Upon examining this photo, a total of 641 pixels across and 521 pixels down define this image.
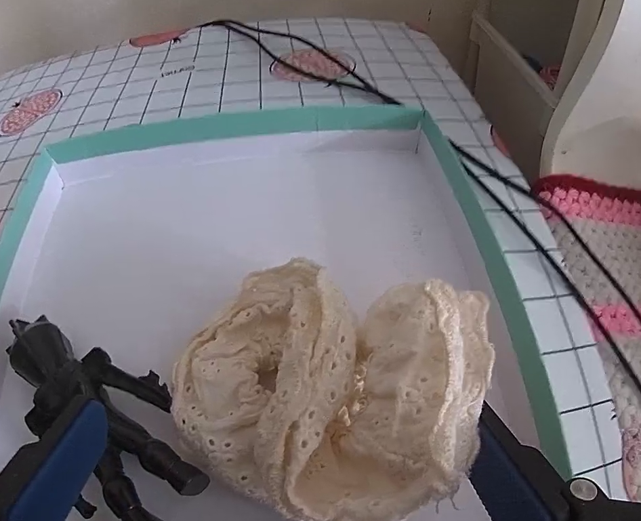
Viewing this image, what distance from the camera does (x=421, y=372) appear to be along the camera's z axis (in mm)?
101

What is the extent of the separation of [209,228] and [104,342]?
7.7 centimetres

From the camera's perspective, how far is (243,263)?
7.62 inches

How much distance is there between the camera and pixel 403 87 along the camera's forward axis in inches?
11.91

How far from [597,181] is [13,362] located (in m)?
0.34

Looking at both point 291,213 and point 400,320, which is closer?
point 400,320

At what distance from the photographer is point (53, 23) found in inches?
14.92

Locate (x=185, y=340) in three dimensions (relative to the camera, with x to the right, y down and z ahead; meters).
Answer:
(-0.057, 0.034, 0.168)

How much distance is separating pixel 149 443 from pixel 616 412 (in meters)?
0.21

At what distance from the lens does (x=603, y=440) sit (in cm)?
14.5

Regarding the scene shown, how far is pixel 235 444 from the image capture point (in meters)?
0.12

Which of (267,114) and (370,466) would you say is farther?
(267,114)

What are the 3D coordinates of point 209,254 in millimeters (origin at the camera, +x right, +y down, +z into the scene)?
(-53, -3, 196)

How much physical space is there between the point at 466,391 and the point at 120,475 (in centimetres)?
11.2

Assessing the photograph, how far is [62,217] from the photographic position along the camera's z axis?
210mm

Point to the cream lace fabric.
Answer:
(328, 396)

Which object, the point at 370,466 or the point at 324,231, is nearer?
the point at 370,466

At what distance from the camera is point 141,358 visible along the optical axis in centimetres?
16.2
